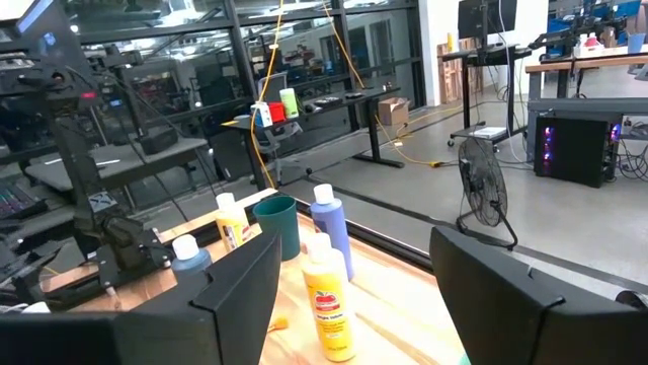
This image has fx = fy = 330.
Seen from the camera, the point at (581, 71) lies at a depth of 9.3 feet.
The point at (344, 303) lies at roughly 1.2 feet from the camera.
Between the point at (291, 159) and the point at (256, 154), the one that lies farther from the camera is the point at (291, 159).
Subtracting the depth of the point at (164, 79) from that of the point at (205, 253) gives -10.3 feet.
